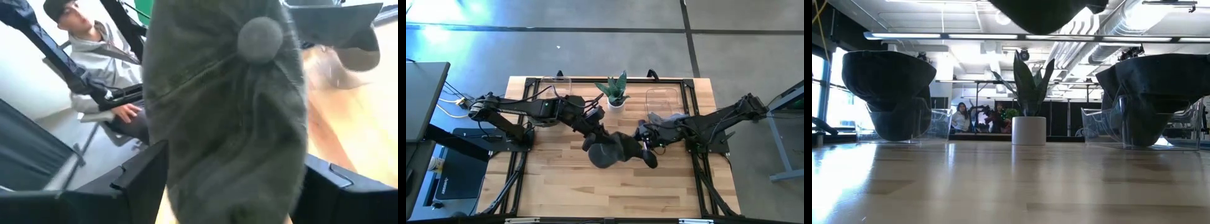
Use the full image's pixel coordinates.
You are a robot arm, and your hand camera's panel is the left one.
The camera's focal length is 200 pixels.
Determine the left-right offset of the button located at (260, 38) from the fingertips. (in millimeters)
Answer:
That's 15 mm right.
